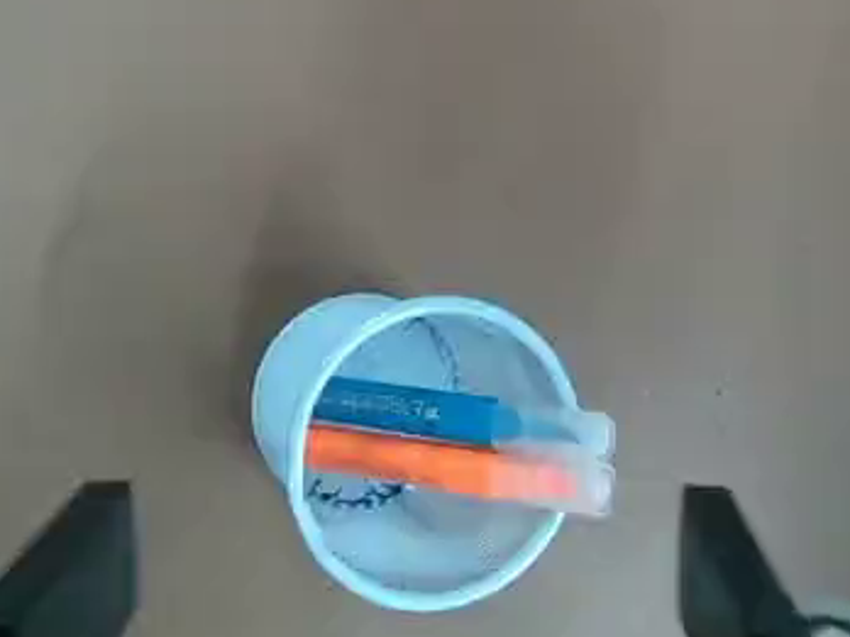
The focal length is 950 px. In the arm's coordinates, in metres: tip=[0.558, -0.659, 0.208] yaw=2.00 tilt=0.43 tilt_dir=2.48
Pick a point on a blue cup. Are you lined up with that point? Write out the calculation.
Blue cup: pixel (291, 399)
Going straight down, the gripper lands at: (285, 403)
Offset right in the picture ≈ 0.005 m
Offset up in the picture ≈ -0.001 m
Picture right, in the arm's axes = (cos(yaw), sin(yaw)) = (cos(2.00), sin(2.00)) = (-0.416, 0.909)
Picture up, in the arm's axes = (-sin(yaw), cos(yaw)) = (-0.909, -0.416)
Move = offset right * picture right + offset up * picture up = 0.005 * (-0.416, 0.909) + (-0.001) * (-0.909, -0.416) = (-0.001, 0.005) m
Target = tip + move = (0.558, -0.659) + (-0.001, 0.005) = (0.557, -0.654) m
Length of the move = sqrt((-0.001)^2 + 0.005^2) = 0.005 m
Lined up (within 0.02 m)? 0.005 < 0.02, so yes
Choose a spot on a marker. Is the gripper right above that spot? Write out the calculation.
Marker: pixel (411, 408)
Going straight down, the gripper lands at: (285, 403)
Offset right in the picture ≈ 0.043 m
Offset up in the picture ≈ -0.007 m
Picture right, in the arm's axes = (cos(yaw), sin(yaw)) = (cos(2.00), sin(2.00)) = (-0.416, 0.909)
Picture up, in the arm's axes = (-sin(yaw), cos(yaw)) = (-0.909, -0.416)
Move = offset right * picture right + offset up * picture up = 0.043 * (-0.416, 0.909) + (-0.007) * (-0.909, -0.416) = (-0.012, 0.042) m
Target = tip + move = (0.558, -0.659) + (-0.012, 0.042) = (0.546, -0.617) m
Length of the move = sqrt((-0.012)^2 + 0.042^2) = 0.044 m
Lined up (within 0.02 m)? 0.044 >= 0.02, so no
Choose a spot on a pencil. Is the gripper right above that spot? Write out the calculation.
Pencil: pixel (438, 467)
Going straight down, the gripper lands at: (285, 403)
Offset right in the picture ≈ 0.045 m
Offset up in the picture ≈ -0.020 m
Picture right, in the arm's axes = (cos(yaw), sin(yaw)) = (cos(2.00), sin(2.00)) = (-0.416, 0.909)
Picture up, in the arm's axes = (-sin(yaw), cos(yaw)) = (-0.909, -0.416)
Move = offset right * picture right + offset up * picture up = 0.045 * (-0.416, 0.909) + (-0.020) * (-0.909, -0.416) = (-0.001, 0.049) m
Target = tip + move = (0.558, -0.659) + (-0.001, 0.049) = (0.557, -0.610) m
Length of the move = sqrt((-0.001)^2 + 0.049^2) = 0.049 m
Lined up (within 0.02 m)? 0.049 >= 0.02, so no
